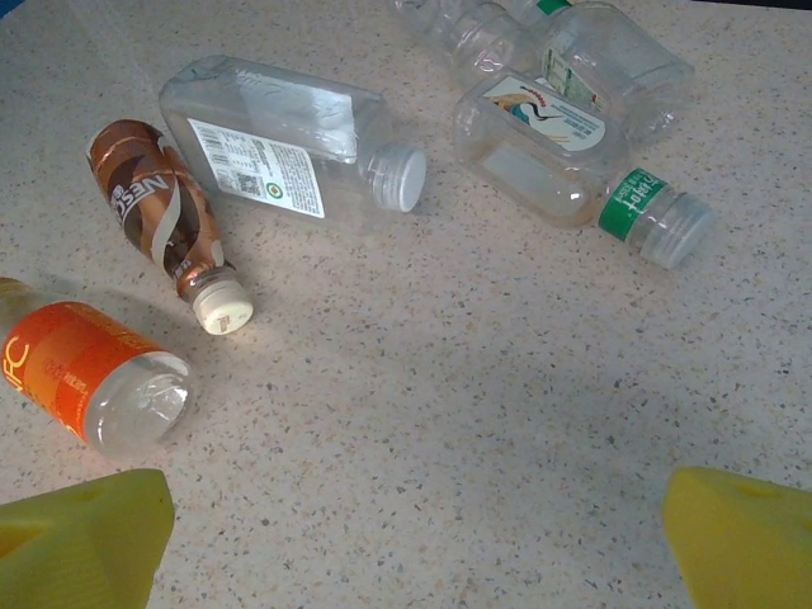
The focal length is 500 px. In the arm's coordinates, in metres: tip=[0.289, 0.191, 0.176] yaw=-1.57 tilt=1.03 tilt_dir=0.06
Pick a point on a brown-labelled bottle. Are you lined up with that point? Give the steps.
Brown-labelled bottle: at (159, 204)
Spot straight below the gripper: (450, 571)
Error right in the picture ≈ -0.165 m
Error up in the picture ≈ 0.195 m
Picture right, in the arm's axes = (cos(yaw), sin(yaw)) = (cos(-1.57), sin(-1.57)) = (0.001, -1.000)
Picture up, in the arm's axes = (-sin(yaw), cos(yaw)) = (1.000, 0.001)
Move = error right × picture right + error up × picture up = -0.165 × (0.001, -1.000) + 0.195 × (1.000, 0.001) = (0.195, 0.165) m
Goal = tip + move = (0.289, 0.191) + (0.195, 0.165) = (0.484, 0.356) m
Distance to move = √(0.195² + 0.165²) = 0.255 m
Lined up (within 0.02 m)? 0.255 ≥ 0.02, so no
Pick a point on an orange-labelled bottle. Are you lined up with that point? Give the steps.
Orange-labelled bottle: at (76, 368)
Spot straight below the gripper: (450, 571)
Error right in the picture ≈ -0.173 m
Error up in the picture ≈ 0.083 m
Picture right, in the arm's axes = (cos(yaw), sin(yaw)) = (cos(-1.57), sin(-1.57)) = (0.001, -1.000)
Picture up, in the arm's axes = (-sin(yaw), cos(yaw)) = (1.000, 0.001)
Move = error right × picture right + error up × picture up = -0.173 × (0.001, -1.000) + 0.083 × (1.000, 0.001) = (0.083, 0.173) m
Goal = tip + move = (0.289, 0.191) + (0.083, 0.173) = (0.372, 0.364) m
Distance to move = √(0.083² + 0.173²) = 0.192 m
Lined up (within 0.02 m)? 0.192 ≥ 0.02, so no
